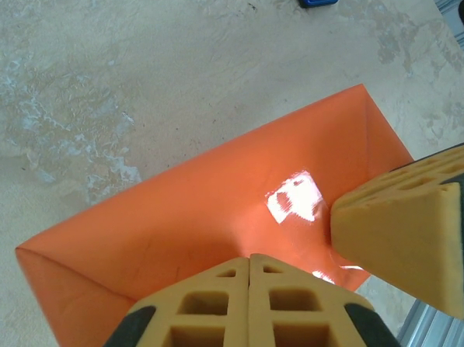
left-right and up-down from the gripper axis to the orange sheet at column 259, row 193: Right by 0.4 centimeters / up by 1.7 centimeters.
approach-axis distance from the jaw tips to the orange sheet: 1.7 centimeters.
